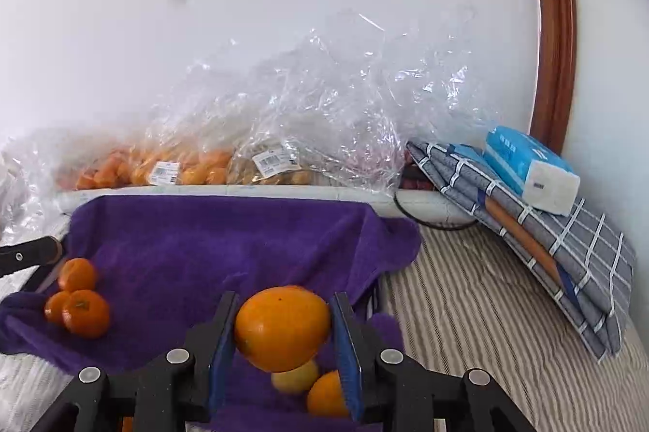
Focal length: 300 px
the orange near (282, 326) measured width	32 mm.
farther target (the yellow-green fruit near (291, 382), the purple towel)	The purple towel.
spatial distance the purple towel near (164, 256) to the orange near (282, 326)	217 mm.
